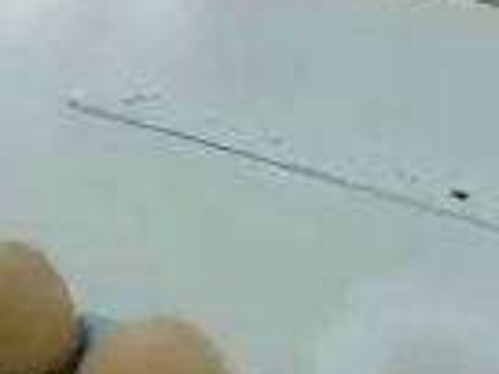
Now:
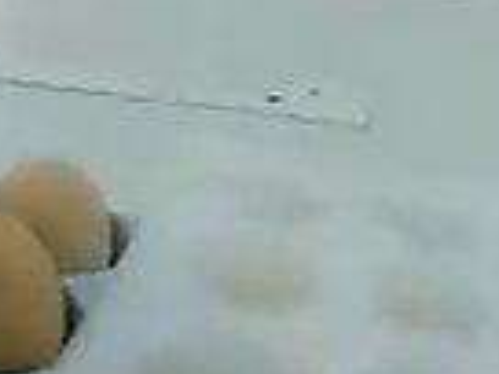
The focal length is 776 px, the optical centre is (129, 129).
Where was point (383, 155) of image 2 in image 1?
out of view
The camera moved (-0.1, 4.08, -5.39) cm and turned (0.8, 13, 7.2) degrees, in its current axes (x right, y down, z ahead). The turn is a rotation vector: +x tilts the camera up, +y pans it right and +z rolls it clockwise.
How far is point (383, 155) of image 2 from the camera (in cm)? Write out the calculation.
Match in image 1: out of view, so can't triangulate
Estimated depth: about 38.7 cm
